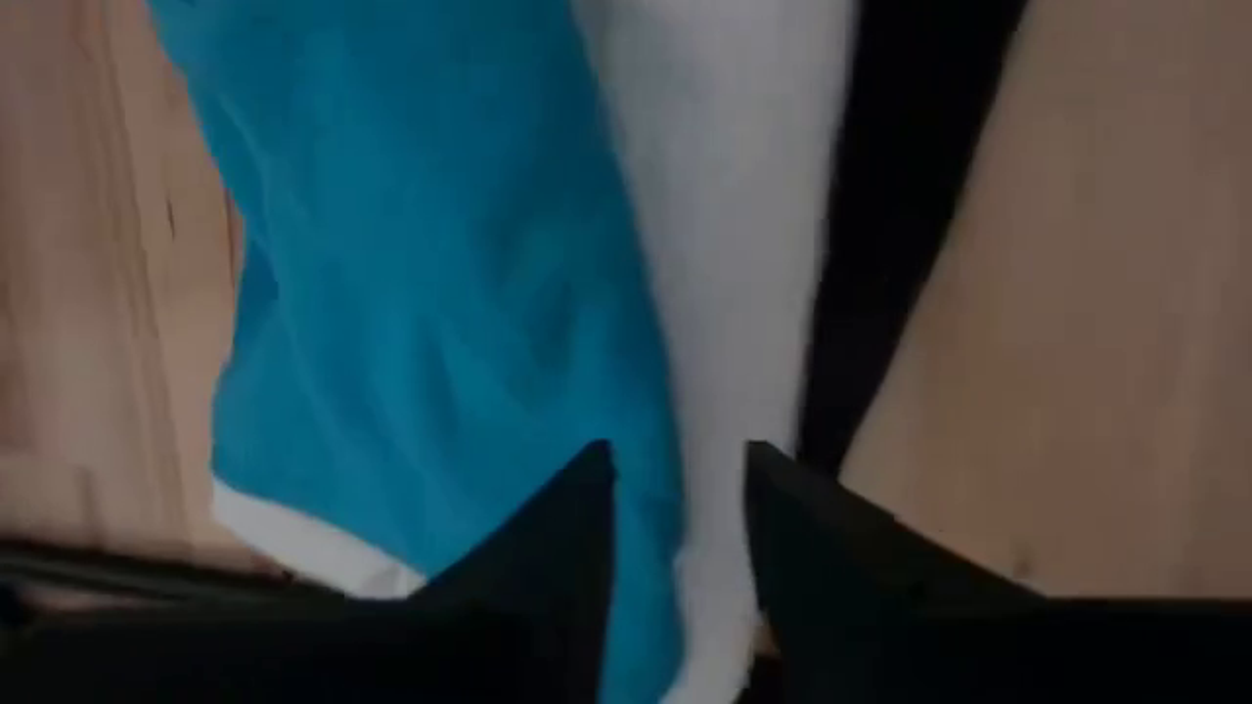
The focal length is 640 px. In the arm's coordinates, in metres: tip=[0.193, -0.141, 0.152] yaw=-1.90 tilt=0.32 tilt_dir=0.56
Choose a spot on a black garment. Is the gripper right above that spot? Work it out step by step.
Black garment: at (932, 45)
Spot straight below the gripper: (752, 346)
Offset right in the image ≈ 0.061 m
Offset up in the image ≈ 0.110 m
Image right, in the arm's axes = (cos(yaw), sin(yaw)) = (cos(-1.90), sin(-1.90)) = (-0.323, -0.946)
Image up, in the arm's axes = (-sin(yaw), cos(yaw)) = (0.946, -0.323)
Move = offset right × image right + offset up × image up = 0.061 × (-0.323, -0.946) + 0.110 × (0.946, -0.323) = (0.084, -0.093) m
Target = tip + move = (0.193, -0.141) + (0.084, -0.093) = (0.277, -0.234) m
Length of the move = √(0.084² + (-0.093)²) = 0.125 m
Lined up (within 0.02 m)? 0.125 ≥ 0.02, so no
